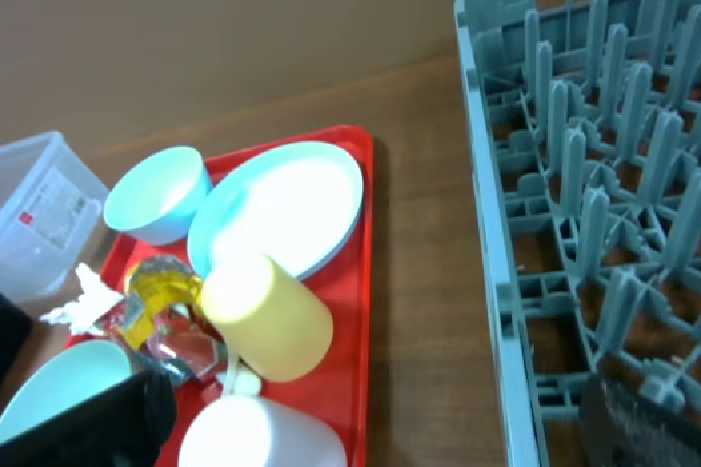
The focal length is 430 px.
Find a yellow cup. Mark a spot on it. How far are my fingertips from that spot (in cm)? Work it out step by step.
Where the fingertips would meet: at (371, 392), depth ≈ 9.5 cm
Yellow cup: at (268, 315), depth ≈ 27.7 cm
Forward = object depth - fingertip depth = 27.7 - 9.5 = 18.2 cm
Right of the fingertips ≈ -6.7 cm
Down from the fingertips ≈ 1.8 cm
Distance = √(forward² + right² + down²) = √(18.2² + (-6.7)² + 1.8²) = 19.5 cm
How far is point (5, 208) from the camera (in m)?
0.427
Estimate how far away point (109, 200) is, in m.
0.471
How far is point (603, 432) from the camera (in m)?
0.084
